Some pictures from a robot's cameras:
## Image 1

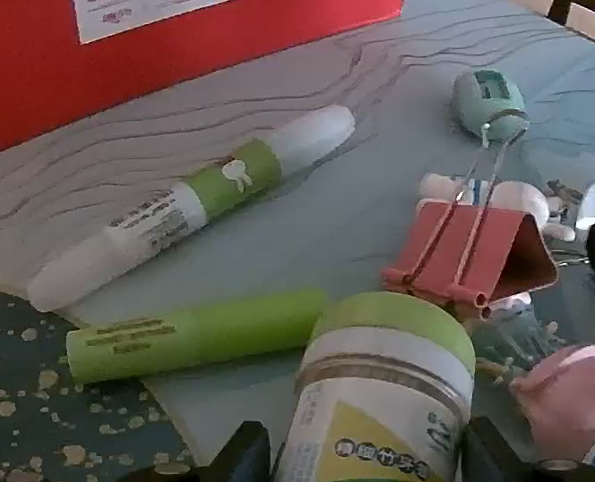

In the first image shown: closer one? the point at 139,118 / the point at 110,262 point at 110,262
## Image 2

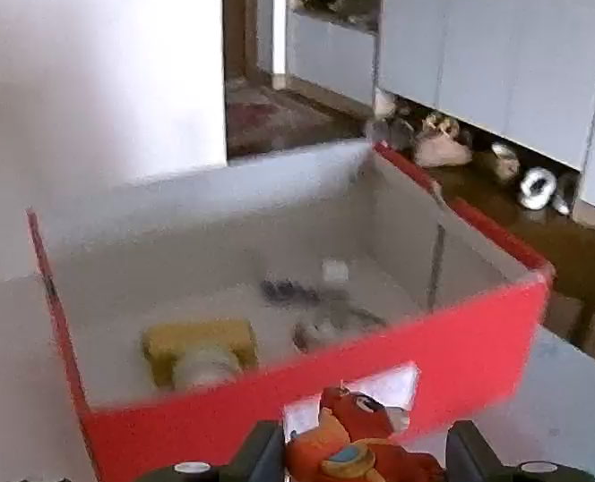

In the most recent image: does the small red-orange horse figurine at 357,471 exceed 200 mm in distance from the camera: No
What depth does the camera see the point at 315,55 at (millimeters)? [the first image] 327
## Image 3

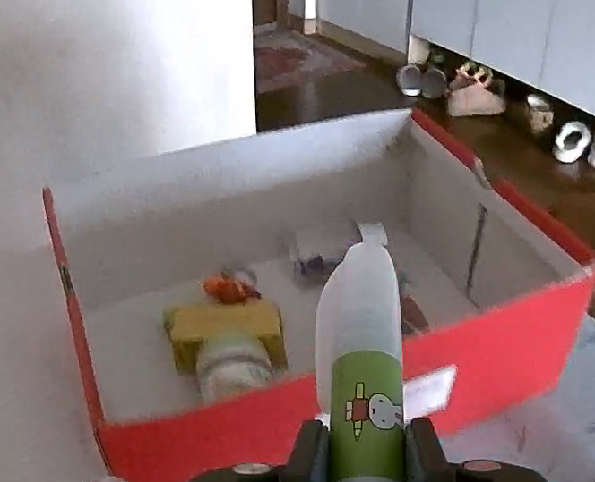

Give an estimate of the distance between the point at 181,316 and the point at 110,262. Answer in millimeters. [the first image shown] 39
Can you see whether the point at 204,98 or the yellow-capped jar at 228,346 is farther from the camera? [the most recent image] point at 204,98
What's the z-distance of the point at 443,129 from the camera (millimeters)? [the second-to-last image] 2478
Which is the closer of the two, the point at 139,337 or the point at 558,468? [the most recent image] point at 558,468
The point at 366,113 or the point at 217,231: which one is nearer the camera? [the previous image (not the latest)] point at 217,231
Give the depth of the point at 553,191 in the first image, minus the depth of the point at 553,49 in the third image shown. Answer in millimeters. -1800
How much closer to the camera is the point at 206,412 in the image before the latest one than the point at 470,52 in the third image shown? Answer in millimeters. 2074
